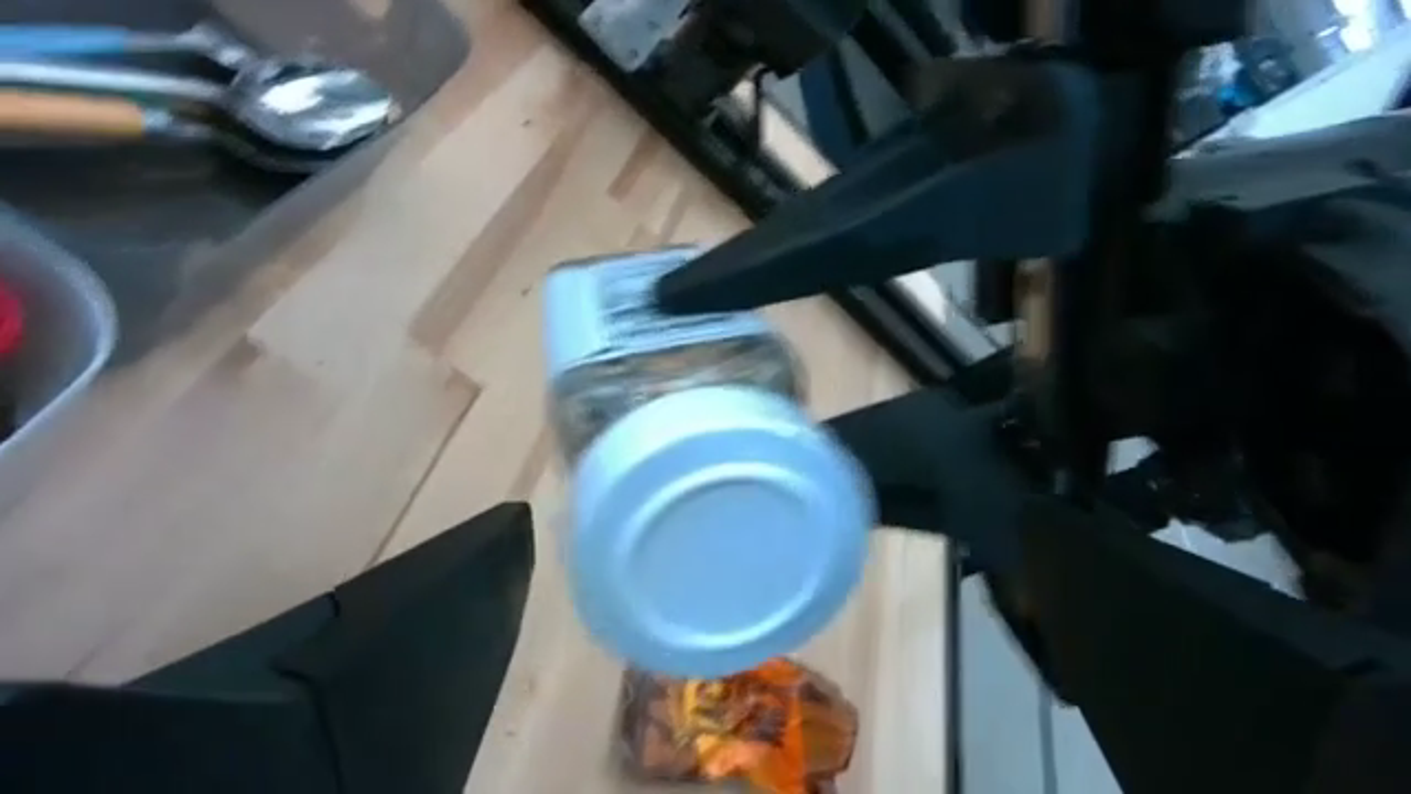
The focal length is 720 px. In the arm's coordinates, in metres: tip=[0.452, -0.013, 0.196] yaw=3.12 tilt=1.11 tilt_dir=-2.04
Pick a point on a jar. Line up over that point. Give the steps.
Jar: pixel (722, 510)
Spot straight below the gripper: (777, 528)
Offset right in the image ~ -0.014 m
Offset up in the image ~ -0.001 m
Image right, in the arm's axes = (cos(yaw), sin(yaw)) = (cos(3.12), sin(3.12)) = (-1.000, 0.022)
Image up, in the arm's axes = (-sin(yaw), cos(yaw)) = (-0.022, -1.000)
Move = offset right * image right + offset up * image up = -0.014 * (-1.000, 0.022) + (-0.001) * (-0.022, -1.000) = (0.014, 0.001) m
New position = tip + move = (0.452, -0.013) + (0.014, 0.001) = (0.466, -0.012) m
Distance to move = sqrt(0.014**2 + 0.001**2) = 0.014 m
Lined up to begin with (within 0.02 m)? 0.014 < 0.02, so yes
